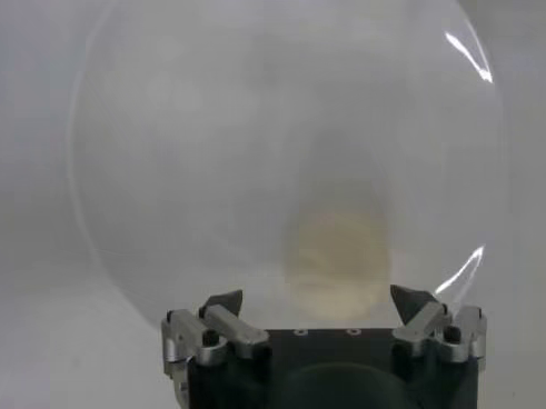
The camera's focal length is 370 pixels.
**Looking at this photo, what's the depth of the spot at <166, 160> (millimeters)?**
Looks like 253 millimeters.

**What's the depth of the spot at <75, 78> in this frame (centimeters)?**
I'd say 24.8 centimeters.

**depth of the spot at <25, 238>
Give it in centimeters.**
Somewhere near 24.6 centimeters.

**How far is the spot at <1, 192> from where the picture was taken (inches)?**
Depth: 9.6 inches.

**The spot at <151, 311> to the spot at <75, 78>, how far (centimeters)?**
Just about 16.1 centimeters.

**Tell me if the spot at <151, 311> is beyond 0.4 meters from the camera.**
no

